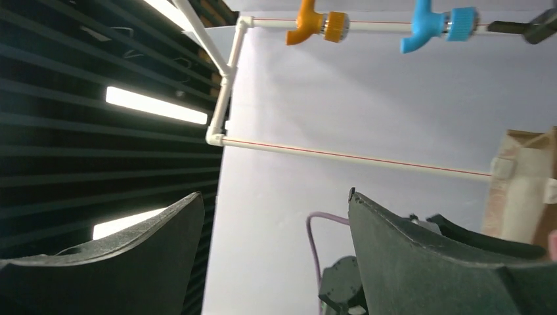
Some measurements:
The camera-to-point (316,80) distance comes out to 84.2 cm.
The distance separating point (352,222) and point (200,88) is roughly 291.0 cm.
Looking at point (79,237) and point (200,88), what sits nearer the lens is point (79,237).
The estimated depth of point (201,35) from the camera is 65.0 cm.
